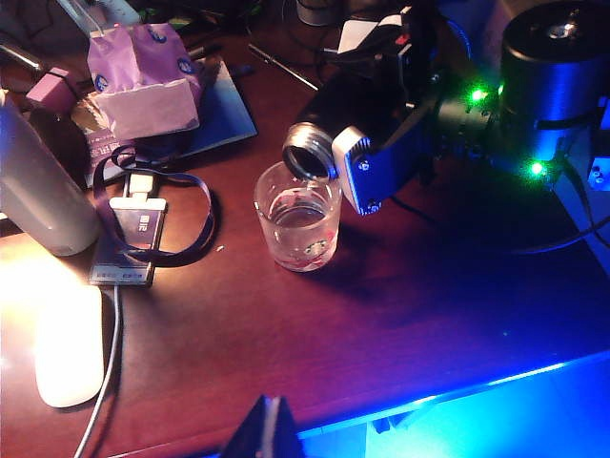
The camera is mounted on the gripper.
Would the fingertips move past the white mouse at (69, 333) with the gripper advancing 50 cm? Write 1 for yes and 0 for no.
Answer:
1
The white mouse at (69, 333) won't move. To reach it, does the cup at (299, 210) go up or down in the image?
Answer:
Down
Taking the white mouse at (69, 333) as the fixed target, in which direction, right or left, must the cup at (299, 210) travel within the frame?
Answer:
Left
